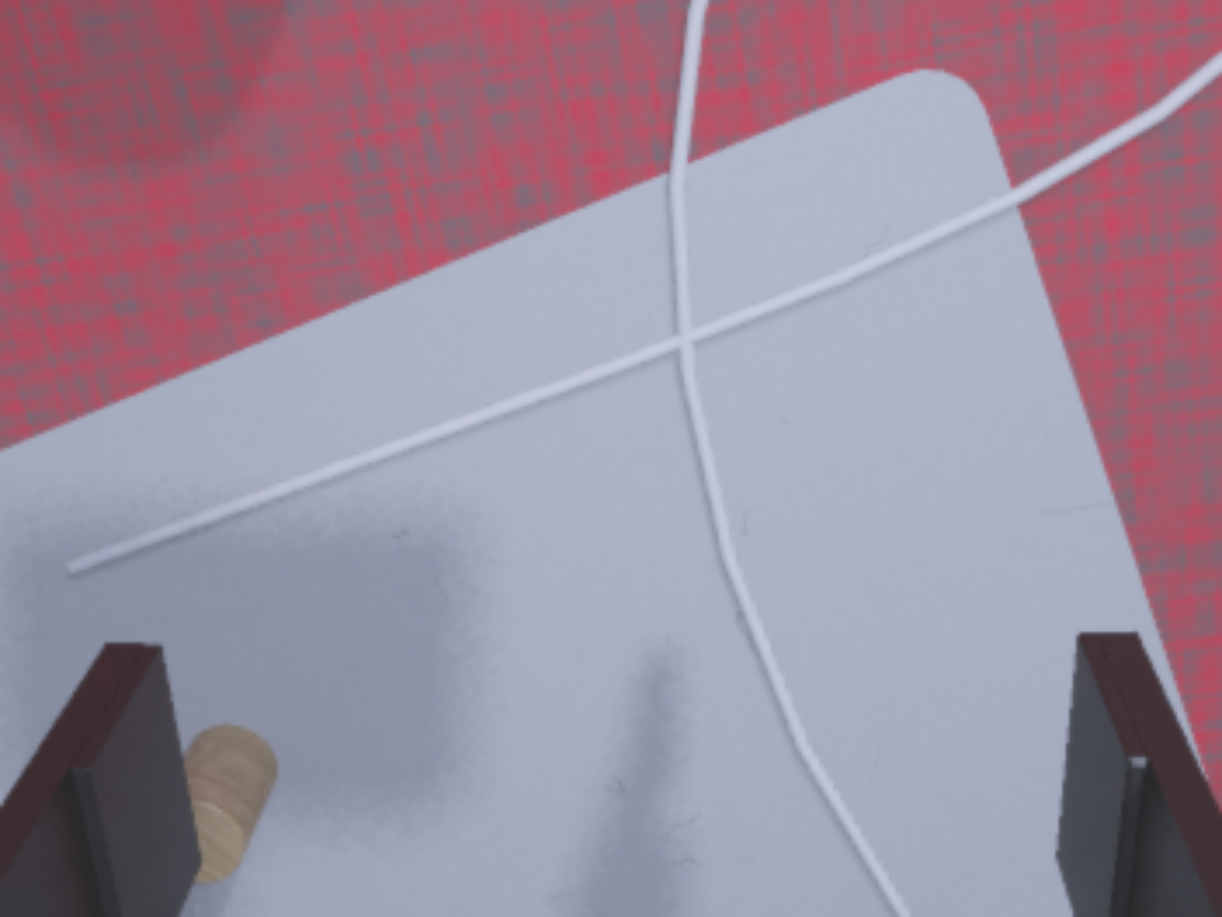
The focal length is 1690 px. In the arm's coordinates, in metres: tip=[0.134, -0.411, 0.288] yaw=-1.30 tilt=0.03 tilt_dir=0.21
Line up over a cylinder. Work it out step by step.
Cylinder: pixel (227, 793)
Going straight down, the gripper lands at: (671, 167)
Error right in the image ≈ -0.103 m
Error up in the image ≈ -0.133 m
Image right, in the arm's axes = (cos(yaw), sin(yaw)) = (cos(-1.30), sin(-1.30)) = (0.267, -0.964)
Image up, in the arm's axes = (-sin(yaw), cos(yaw)) = (0.964, 0.267)
Move = error right × image right + error up × image up = -0.103 × (0.267, -0.964) + (-0.133) × (0.964, 0.267) = (-0.156, 0.064) m
New position = tip + move = (0.134, -0.411) + (-0.156, 0.064) = (-0.022, -0.347) m
Length of the move = √((-0.156)² + 0.064²) = 0.169 m
Lined up to begin with (within 0.02 m)? 0.169 ≥ 0.02, so no
